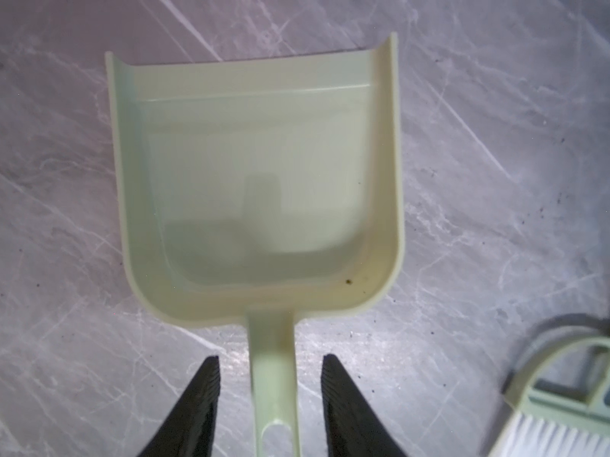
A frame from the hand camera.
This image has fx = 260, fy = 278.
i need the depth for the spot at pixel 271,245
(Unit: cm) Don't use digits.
Thirteen centimetres.

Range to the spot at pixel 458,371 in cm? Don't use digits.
Sixteen centimetres.

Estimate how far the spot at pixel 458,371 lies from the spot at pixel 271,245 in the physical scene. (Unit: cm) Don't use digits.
Twelve centimetres.

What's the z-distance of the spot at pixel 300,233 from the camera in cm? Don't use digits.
Thirteen centimetres.

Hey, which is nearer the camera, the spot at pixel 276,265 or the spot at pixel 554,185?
The spot at pixel 276,265.

